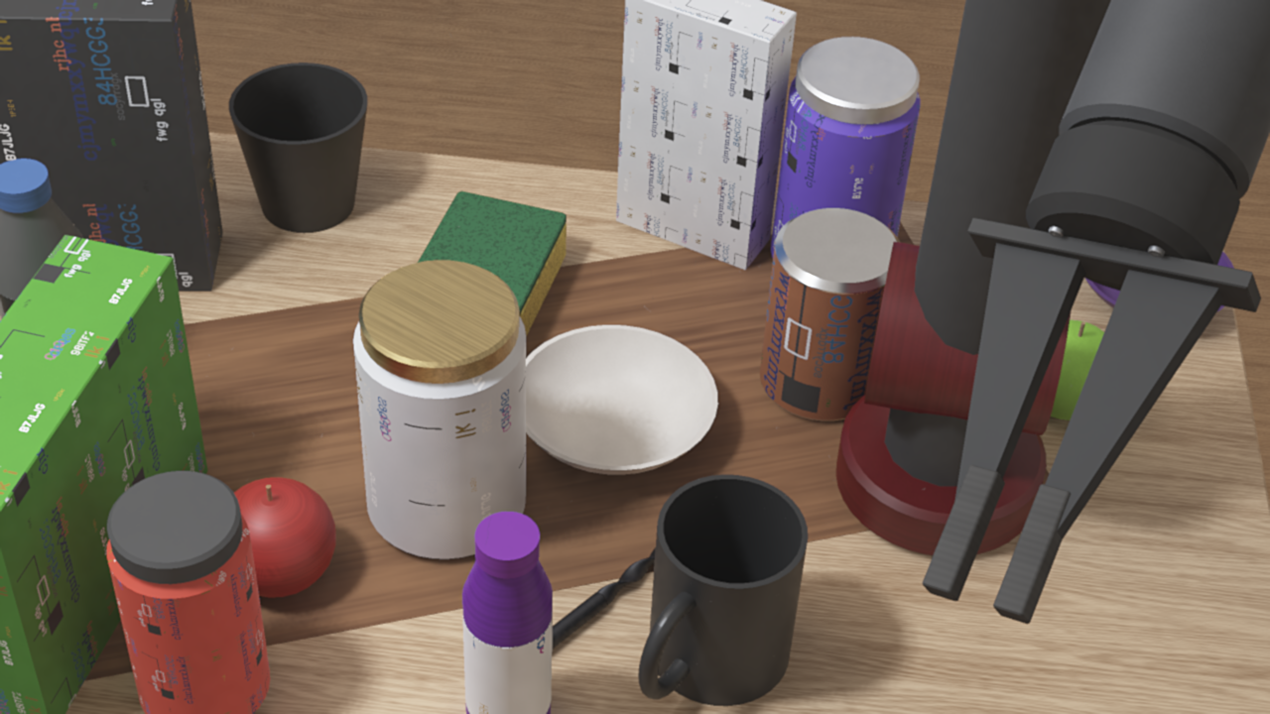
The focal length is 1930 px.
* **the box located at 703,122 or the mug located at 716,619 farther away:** box
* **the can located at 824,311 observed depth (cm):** 109.1
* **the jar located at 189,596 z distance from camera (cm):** 89.4
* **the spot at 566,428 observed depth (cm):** 113.6
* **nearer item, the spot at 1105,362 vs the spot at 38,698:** spot at 1105,362
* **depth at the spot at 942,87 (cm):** 288.3
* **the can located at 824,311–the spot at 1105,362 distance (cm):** 48.3
